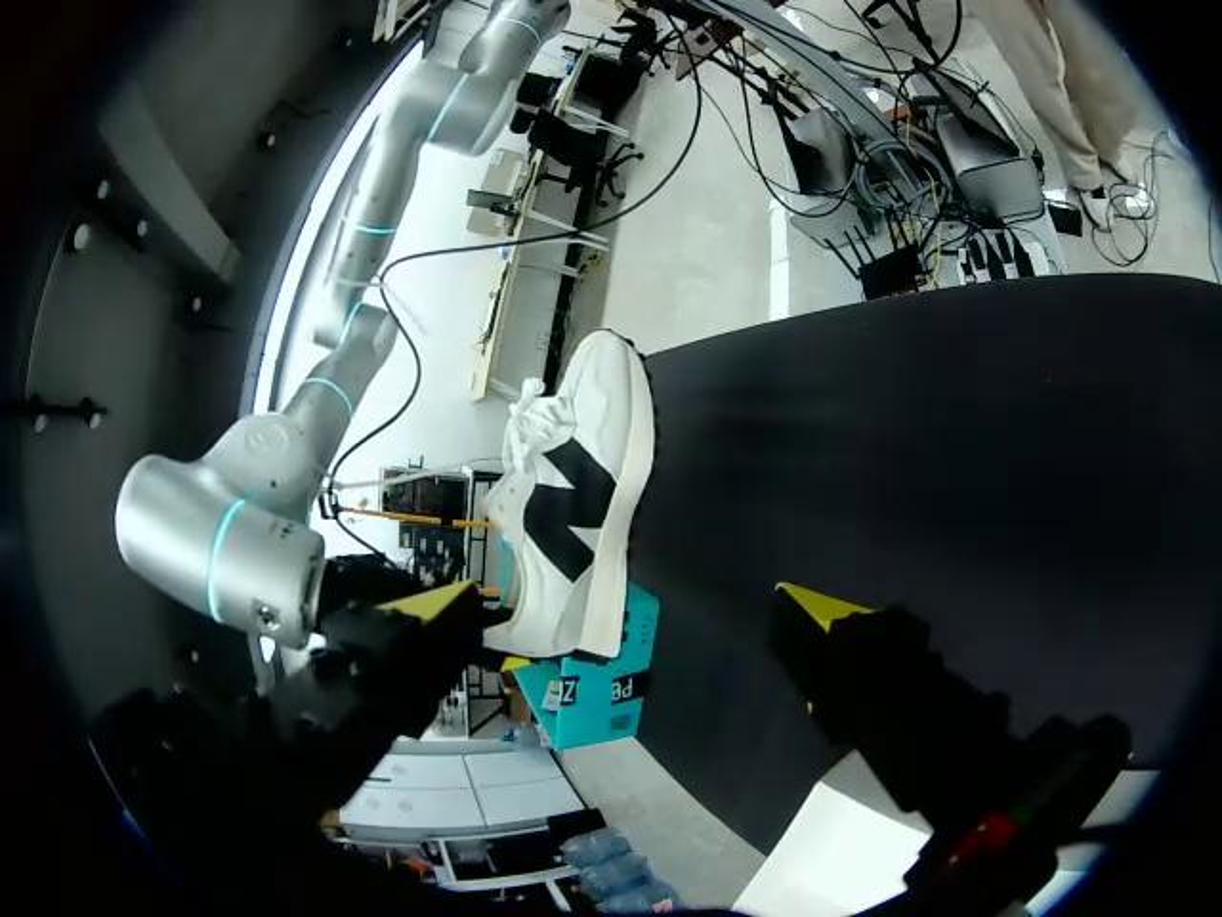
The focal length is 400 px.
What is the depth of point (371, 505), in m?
2.651
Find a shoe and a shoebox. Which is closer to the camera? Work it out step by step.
Shoe: at (579, 444), depth ≈ 30.8 cm
Shoebox: at (587, 702), depth ≈ 54.5 cm
Comparison: 30.8 < 54.5
Closer: shoe
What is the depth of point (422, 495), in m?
2.621
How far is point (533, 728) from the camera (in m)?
2.754
